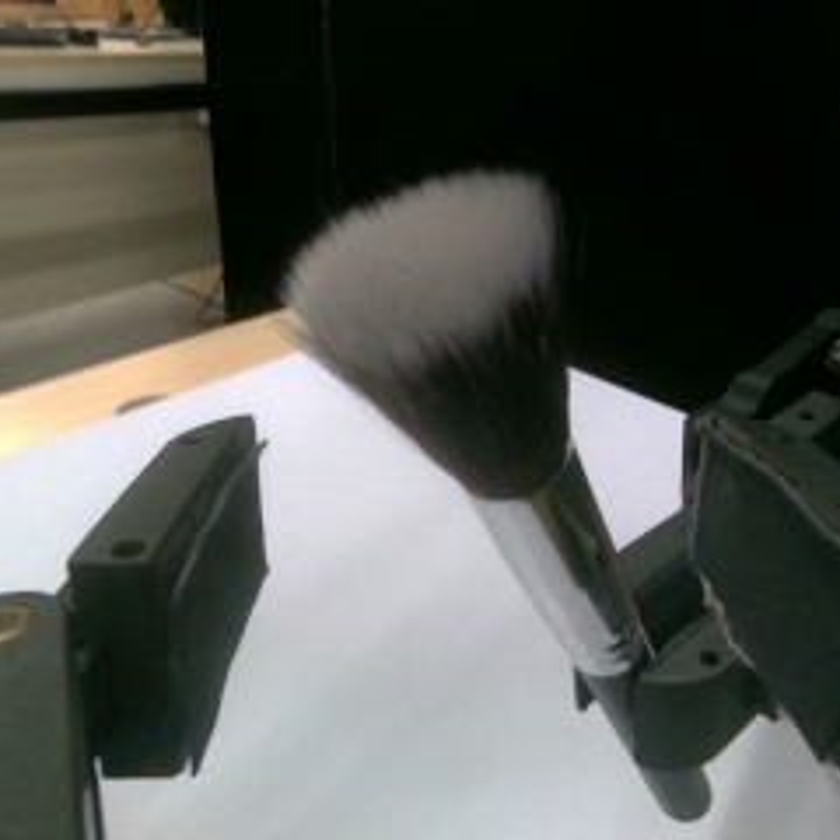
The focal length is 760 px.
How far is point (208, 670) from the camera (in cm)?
7.7
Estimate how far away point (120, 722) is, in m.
0.069
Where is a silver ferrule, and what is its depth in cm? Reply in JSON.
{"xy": [547, 530], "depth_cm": 8.8}
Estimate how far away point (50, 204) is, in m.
1.511
